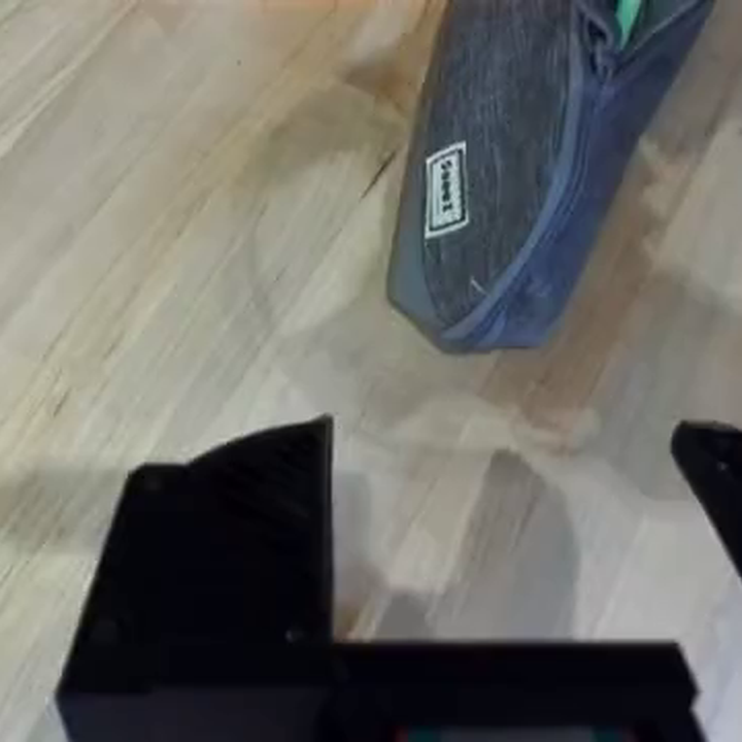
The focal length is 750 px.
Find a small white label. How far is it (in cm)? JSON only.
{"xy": [444, 186], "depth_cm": 31.0}
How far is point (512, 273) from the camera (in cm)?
29.2
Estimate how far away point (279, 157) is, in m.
0.345
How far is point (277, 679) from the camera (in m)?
0.107
